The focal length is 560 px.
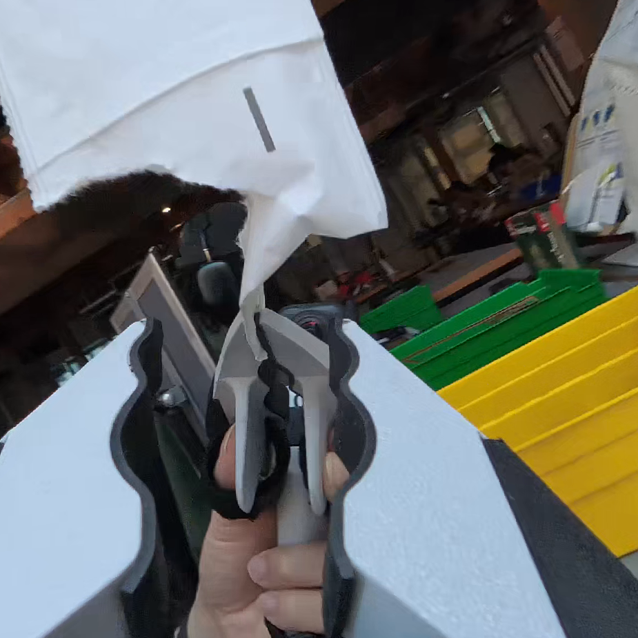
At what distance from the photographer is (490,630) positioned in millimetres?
64

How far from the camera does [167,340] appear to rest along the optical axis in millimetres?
676

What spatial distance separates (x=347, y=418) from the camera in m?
0.102

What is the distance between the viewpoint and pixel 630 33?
1014 mm

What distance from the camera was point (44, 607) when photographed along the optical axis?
60mm

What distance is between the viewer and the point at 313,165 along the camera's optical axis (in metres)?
0.136

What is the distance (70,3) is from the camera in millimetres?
129

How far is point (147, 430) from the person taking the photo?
103 mm

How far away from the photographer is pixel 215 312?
1.167 metres

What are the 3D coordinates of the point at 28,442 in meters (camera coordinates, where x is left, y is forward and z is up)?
(0.049, 0.085, -0.021)
